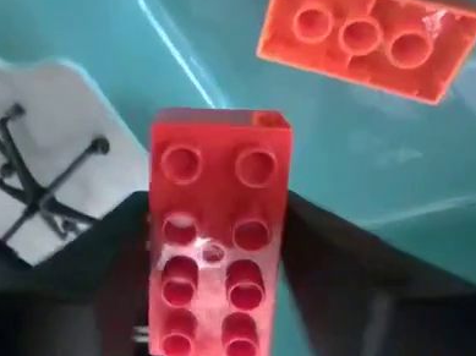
**If the orange brick near (373, 31) and the long red brick near (214, 241) swapped places, which way would the orange brick near (373, 31) have to move across the image, left or right? Answer in JSON.**
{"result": "left"}

**Would the test x > width / 2 evaluate to true for the teal tray near (87, 4)? Answer in JSON.**
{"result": "no"}

**Scanning the image right to left, which of the long red brick near (214, 241) or the orange brick near (373, 31) would the arm reach last? Answer in JSON.**
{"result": "the long red brick"}

**Within the frame, could more equal-width items be lined up side by side to the left of the teal tray near (87, 4) than to its right? Answer in JSON.**
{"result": "no"}

